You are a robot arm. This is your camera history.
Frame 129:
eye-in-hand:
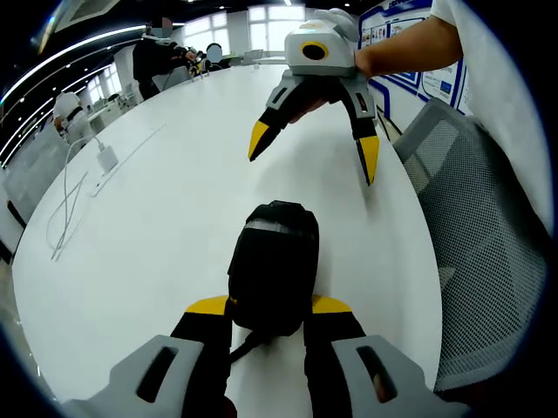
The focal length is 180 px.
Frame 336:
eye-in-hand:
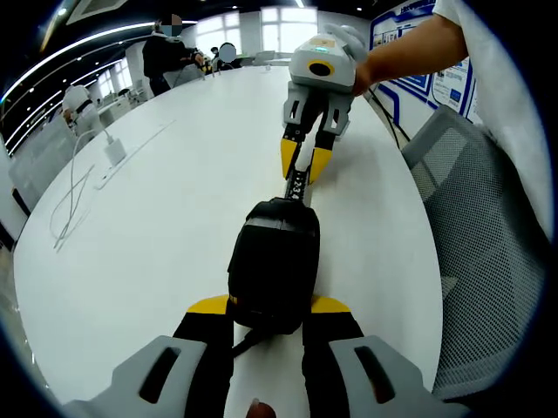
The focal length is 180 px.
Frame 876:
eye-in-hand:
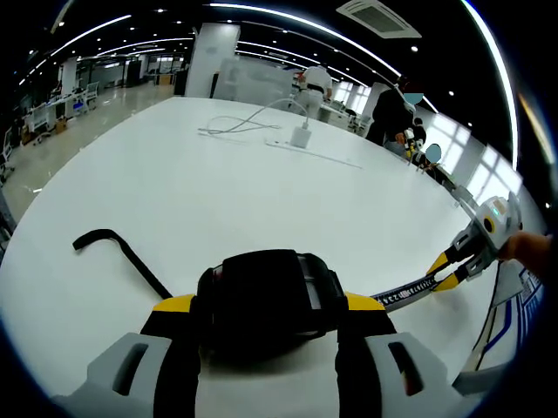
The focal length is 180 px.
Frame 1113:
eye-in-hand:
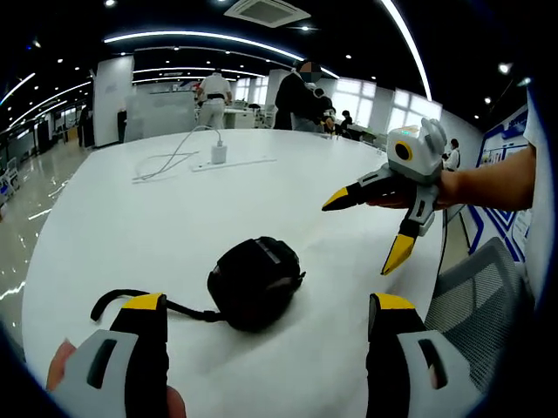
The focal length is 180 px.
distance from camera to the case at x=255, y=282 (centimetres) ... 13.0
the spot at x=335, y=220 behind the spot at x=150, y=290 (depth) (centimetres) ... 19.1
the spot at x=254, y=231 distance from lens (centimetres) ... 29.5
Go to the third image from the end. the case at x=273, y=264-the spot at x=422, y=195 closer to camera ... case at x=273, y=264
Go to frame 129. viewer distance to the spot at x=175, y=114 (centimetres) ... 47.1
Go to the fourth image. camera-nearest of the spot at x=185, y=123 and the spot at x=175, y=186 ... spot at x=175, y=186
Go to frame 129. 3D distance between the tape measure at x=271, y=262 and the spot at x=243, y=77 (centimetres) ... 112.3
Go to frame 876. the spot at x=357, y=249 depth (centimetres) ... 23.0
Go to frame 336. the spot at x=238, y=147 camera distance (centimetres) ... 30.1
